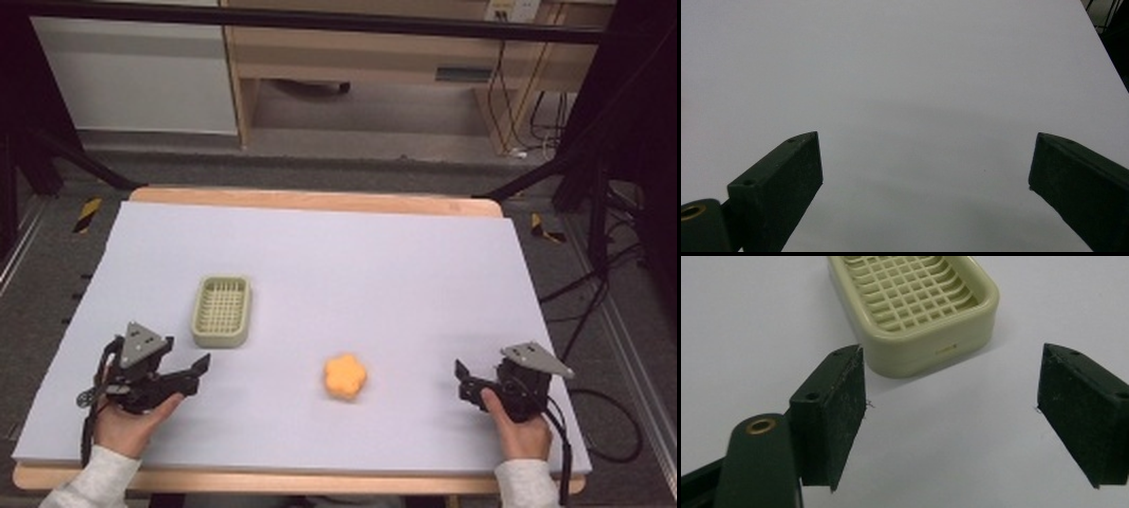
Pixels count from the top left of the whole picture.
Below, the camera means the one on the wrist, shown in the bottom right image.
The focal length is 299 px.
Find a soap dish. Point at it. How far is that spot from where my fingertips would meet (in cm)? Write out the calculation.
Where the fingertips would meet: at (947, 367), depth ≈ 11.4 cm
Soap dish: at (909, 286), depth ≈ 19.9 cm
Ahead = object depth - fingertip depth = 19.9 - 11.4 = 8.5 cm
Right of the fingertips ≈ -1.8 cm
Down from the fingertips ≈ -4.8 cm
Distance = √(ahead² + right² + down²) = √(8.5² + (-1.8)² + (-4.8)²) = 9.9 cm
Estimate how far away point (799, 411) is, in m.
0.068
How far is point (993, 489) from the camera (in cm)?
14.0
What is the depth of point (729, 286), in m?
0.221
